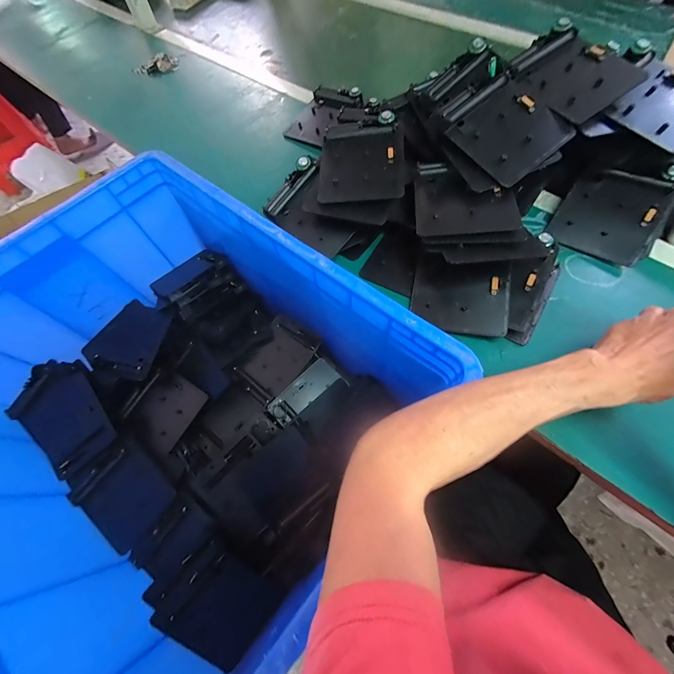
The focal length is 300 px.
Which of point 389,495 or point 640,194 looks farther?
point 640,194

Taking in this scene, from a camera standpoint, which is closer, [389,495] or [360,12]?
[389,495]

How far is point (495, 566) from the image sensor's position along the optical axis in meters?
0.36

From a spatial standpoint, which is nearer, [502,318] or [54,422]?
[502,318]

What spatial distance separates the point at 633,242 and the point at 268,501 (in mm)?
613

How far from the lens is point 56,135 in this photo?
189.7 centimetres

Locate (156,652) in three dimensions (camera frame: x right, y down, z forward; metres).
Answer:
(-0.216, 0.378, 0.361)

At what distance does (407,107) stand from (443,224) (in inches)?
8.94

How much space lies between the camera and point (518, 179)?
0.35 metres

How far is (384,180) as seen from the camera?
38.5cm

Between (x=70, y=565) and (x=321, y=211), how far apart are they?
0.54 m

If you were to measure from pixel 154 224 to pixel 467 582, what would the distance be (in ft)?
2.30

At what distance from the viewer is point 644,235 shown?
37.8 centimetres

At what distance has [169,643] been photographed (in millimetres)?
380

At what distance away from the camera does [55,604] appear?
0.32 m

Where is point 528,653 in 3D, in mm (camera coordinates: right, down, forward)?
(174, 287, 274)

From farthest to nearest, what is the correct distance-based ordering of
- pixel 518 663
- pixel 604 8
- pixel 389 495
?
pixel 604 8, pixel 518 663, pixel 389 495

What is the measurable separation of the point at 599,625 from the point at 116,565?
1.933 feet

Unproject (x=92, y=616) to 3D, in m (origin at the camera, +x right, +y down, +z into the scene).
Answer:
(-0.274, 0.314, 0.339)

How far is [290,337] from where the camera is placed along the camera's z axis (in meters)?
0.59

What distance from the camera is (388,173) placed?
0.39 metres

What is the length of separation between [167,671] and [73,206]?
612 mm

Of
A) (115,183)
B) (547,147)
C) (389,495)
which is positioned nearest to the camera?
(389,495)
